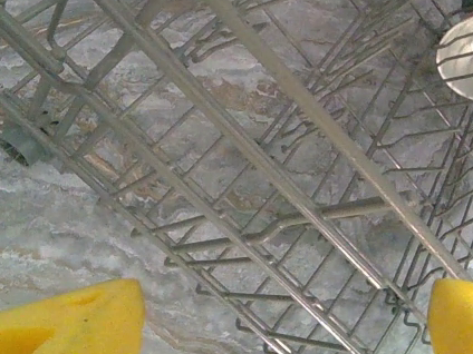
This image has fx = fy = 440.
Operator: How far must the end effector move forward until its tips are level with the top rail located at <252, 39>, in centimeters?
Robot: 4.5 centimeters
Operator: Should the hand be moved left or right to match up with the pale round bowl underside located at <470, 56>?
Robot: right
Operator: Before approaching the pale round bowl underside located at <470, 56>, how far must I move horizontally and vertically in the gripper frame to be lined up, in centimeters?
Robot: right: 18.1 centimeters; down: 3.8 centimeters
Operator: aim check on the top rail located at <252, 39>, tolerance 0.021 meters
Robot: no
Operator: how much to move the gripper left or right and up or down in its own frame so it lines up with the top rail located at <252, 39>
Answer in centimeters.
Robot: left: 0.9 centimeters; up: 4.6 centimeters
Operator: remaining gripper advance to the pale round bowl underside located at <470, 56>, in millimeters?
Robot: 354 millimeters
